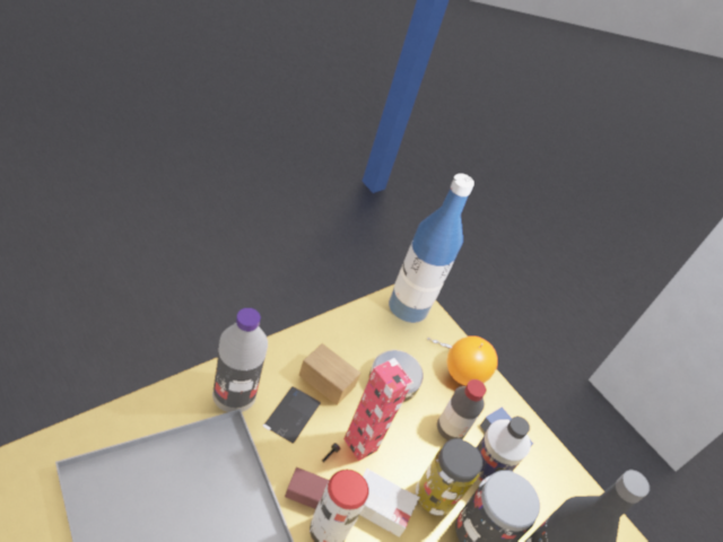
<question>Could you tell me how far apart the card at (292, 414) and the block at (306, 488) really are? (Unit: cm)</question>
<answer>Around 13.2 centimeters, point to point.</answer>
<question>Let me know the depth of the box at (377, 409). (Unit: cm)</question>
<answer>93.8 centimeters.</answer>
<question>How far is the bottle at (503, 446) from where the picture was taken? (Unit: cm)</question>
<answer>The bottle at (503, 446) sits about 98.1 centimeters away.</answer>
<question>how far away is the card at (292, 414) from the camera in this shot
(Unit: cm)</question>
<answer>The card at (292, 414) sits about 105.7 centimeters away.</answer>
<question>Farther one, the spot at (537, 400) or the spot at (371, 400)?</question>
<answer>The spot at (537, 400), by depth.</answer>
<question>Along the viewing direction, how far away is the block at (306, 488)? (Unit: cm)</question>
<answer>Roughly 95.7 centimeters from the viewpoint.</answer>
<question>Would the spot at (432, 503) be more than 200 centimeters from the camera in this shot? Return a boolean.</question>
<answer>False</answer>
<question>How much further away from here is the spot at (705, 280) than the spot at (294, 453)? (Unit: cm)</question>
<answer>It's 91.1 centimeters deeper.</answer>
